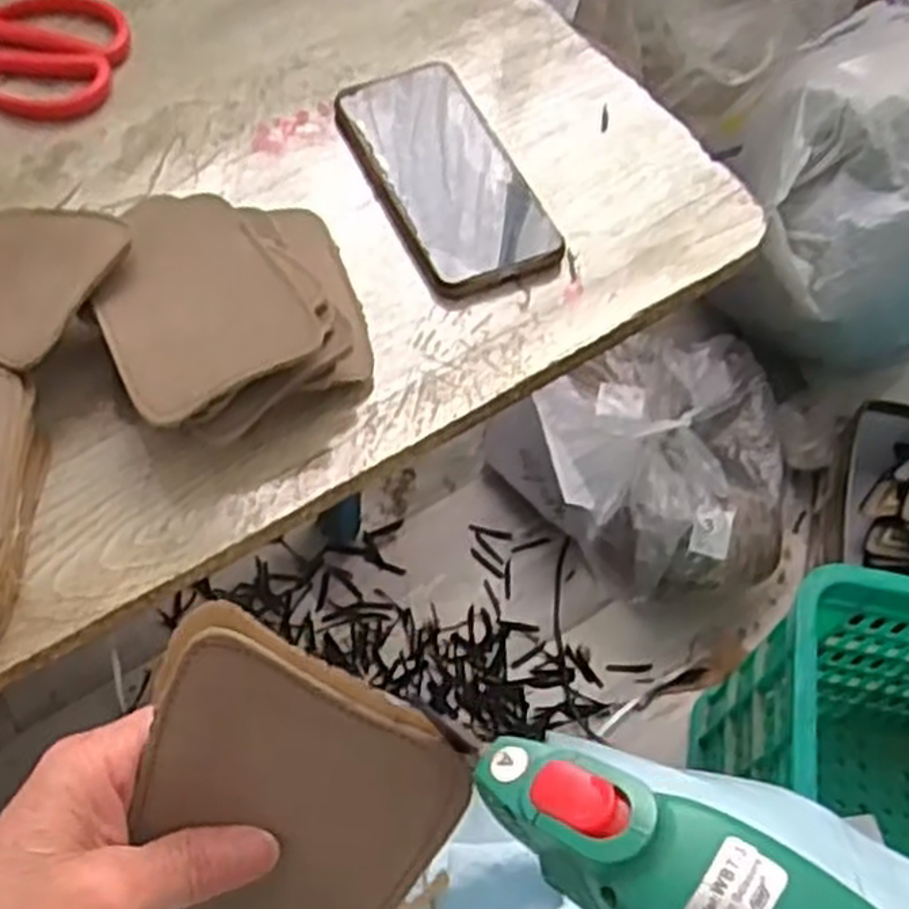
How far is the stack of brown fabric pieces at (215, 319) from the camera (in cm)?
47.2
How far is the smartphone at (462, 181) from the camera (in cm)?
55.0
